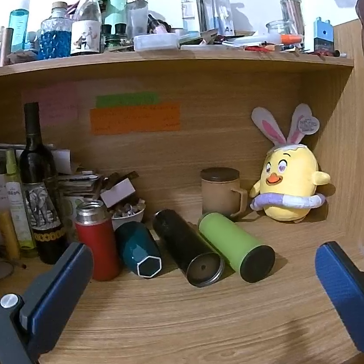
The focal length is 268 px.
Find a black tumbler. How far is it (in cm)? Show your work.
Location: (188, 248)
Edge pixels: (172, 257), (201, 237)
Apparent size = √((201 − 172)² + (257 − 237)²) = 35 px
Physical size ≈ 5.7 cm
Distance = focal length × physical size ÷ apparent size = 268 × 5.7 ÷ 35 = 43.6 cm
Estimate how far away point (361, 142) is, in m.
0.463
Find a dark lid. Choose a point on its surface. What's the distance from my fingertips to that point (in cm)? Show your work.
Where the fingertips would meet: pixel (204, 240), depth ≈ 13.1 cm
Dark lid: pixel (220, 175), depth ≈ 60.8 cm
Ahead = object depth − fingertip depth = 60.8 − 13.1 = 47.7 cm
Right of the fingertips ≈ 3.6 cm
Down from the fingertips ≈ -2.5 cm
Total distance = √(ahead² + right² + down²) = √(47.7² + 3.6² + (-2.5)²) = 47.9 cm
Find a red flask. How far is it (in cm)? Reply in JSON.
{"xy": [97, 240], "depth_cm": 37.9}
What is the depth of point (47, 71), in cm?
35.8
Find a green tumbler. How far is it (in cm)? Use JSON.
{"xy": [236, 242], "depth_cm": 42.1}
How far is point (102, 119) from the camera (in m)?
0.579
